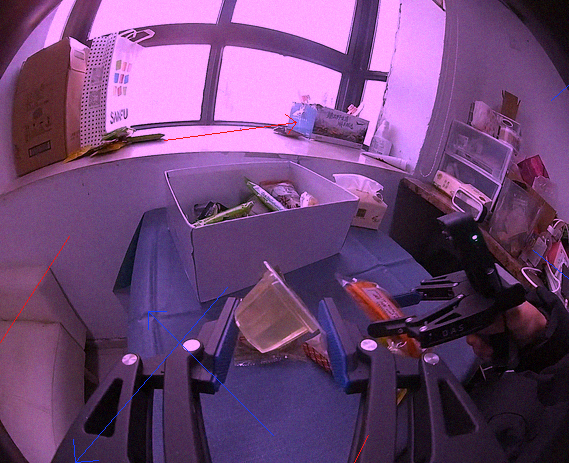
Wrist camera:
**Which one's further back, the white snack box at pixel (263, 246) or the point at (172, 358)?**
The white snack box at pixel (263, 246).

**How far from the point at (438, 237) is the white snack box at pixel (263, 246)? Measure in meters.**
1.353 metres.

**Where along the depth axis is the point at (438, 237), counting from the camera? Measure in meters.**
1.149 metres.

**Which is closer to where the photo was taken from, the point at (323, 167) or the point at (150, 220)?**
The point at (150, 220).

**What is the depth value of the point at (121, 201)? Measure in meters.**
0.401 metres.

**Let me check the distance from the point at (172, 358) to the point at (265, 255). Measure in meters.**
0.237 metres.

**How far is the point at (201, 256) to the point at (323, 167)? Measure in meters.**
0.460 metres.

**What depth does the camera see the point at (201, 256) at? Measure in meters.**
0.235 metres.

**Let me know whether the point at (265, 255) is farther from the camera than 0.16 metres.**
Yes.

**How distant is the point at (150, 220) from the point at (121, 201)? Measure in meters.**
0.097 metres.

